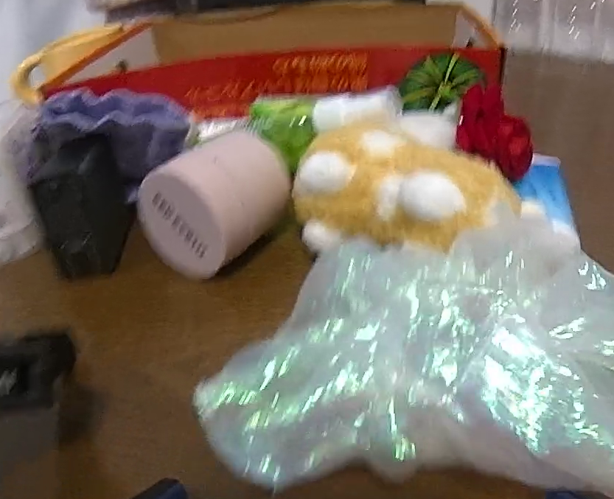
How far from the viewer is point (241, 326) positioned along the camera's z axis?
22.8 centimetres

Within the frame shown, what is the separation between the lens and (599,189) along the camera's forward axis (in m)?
0.31

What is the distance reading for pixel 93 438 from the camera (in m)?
0.18

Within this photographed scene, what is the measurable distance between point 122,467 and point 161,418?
25 millimetres

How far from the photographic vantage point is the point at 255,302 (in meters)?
0.24

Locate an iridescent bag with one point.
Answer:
(479, 369)

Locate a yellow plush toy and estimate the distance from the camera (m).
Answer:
(405,192), 0.206 m

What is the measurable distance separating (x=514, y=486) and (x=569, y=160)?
0.869 feet

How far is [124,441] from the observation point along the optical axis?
18.2 centimetres

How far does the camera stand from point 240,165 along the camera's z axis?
0.24m

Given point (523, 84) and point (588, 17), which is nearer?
point (523, 84)

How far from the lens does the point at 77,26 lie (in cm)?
73.2

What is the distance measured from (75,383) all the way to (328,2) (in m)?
0.46

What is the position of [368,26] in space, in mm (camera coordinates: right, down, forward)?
(57, -234, 536)

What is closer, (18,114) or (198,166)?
(198,166)

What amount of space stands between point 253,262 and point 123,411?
100 millimetres

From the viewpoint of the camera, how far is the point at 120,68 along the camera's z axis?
488 mm

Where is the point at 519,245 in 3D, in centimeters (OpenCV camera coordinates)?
(7.2, -0.3, 17.7)

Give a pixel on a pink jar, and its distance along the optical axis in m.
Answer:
(214, 200), 0.230 m

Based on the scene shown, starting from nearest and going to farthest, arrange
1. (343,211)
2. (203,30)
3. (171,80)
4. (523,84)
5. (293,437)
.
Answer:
(293,437) < (343,211) < (171,80) < (523,84) < (203,30)
